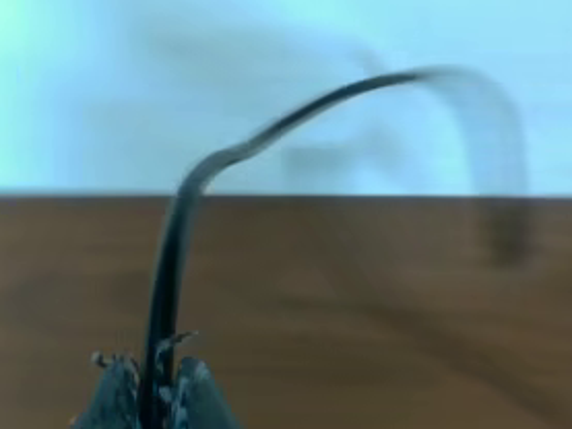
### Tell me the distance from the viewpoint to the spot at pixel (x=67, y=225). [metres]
About 0.51 metres.

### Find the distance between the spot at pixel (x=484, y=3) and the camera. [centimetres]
About 43 centimetres.

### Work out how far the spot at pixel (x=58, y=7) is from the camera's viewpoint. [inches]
About 14 inches.

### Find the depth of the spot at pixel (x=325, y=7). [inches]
About 16 inches.

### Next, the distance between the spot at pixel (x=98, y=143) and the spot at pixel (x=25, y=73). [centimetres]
About 9 centimetres.

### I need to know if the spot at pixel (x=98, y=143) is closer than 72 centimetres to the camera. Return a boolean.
True

